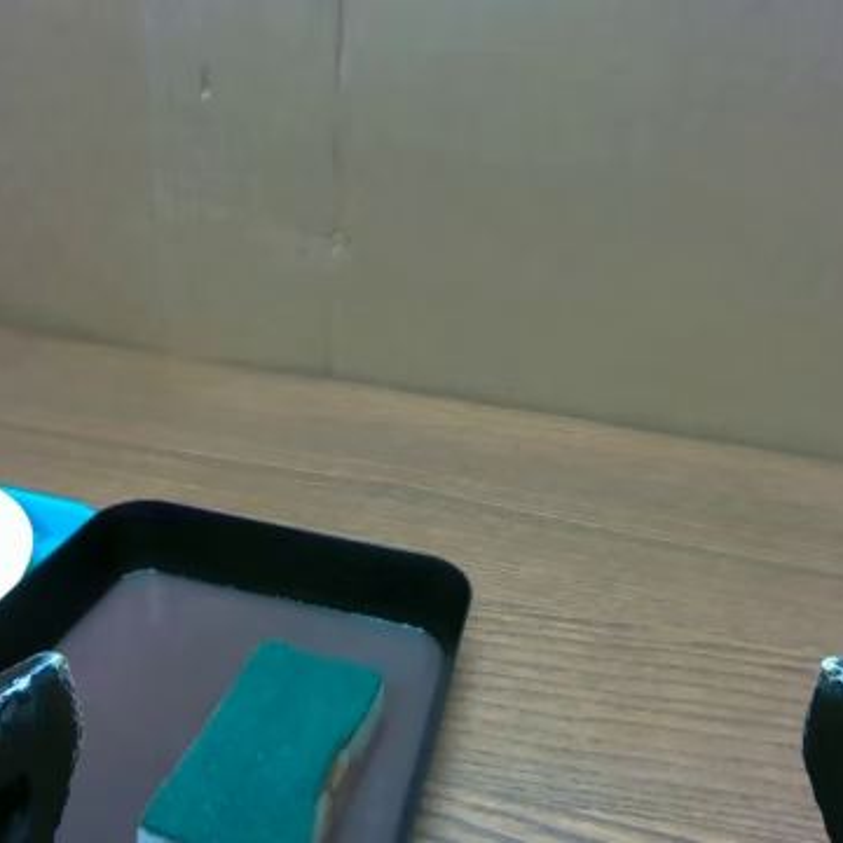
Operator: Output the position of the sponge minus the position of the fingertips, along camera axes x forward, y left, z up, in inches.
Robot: 6.3, 2.5, -3.5
